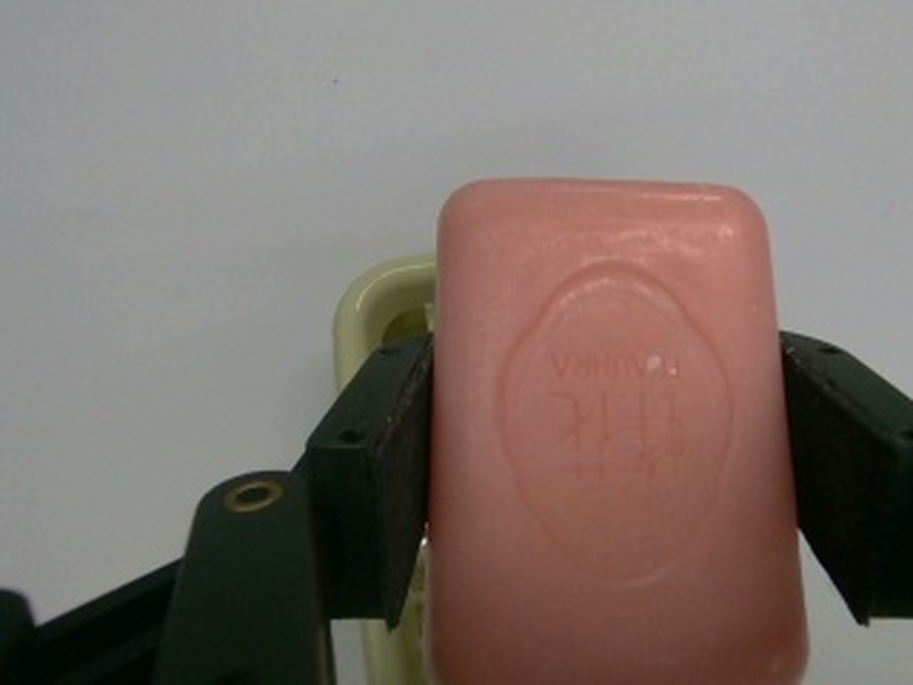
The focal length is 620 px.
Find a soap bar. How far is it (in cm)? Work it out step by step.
Pixel: (614, 566)
Endpoints: (435, 432), (786, 432)
Apparent span = 786 - 435 = 351 px
Real span ≈ 4.8 cm
Depth = focal length × real span / apparent span = 620 × 4.8 / 351 = 8.5 cm
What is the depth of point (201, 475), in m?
0.172
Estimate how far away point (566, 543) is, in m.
0.078
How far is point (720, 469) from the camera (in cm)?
8.1
